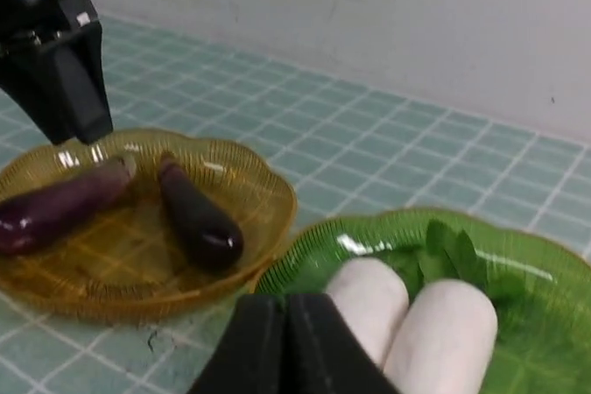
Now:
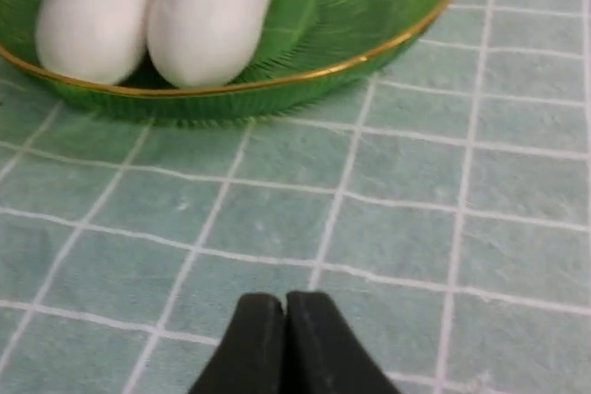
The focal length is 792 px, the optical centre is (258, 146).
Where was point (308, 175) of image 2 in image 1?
out of view
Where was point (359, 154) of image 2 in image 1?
out of view
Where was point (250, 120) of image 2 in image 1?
out of view
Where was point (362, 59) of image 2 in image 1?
out of view
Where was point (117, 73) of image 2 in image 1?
out of view
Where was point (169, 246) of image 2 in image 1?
out of view
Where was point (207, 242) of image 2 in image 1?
out of view
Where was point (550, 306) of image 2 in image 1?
out of view
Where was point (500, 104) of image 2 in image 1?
out of view
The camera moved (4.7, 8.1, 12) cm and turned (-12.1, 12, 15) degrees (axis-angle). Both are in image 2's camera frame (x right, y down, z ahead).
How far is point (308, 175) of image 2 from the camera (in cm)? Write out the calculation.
Same point in image 1: out of view, so can't triangulate
Depth: about 34.3 cm
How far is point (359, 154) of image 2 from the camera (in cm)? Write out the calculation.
Same point in image 1: out of view, so can't triangulate
Depth: about 35.2 cm
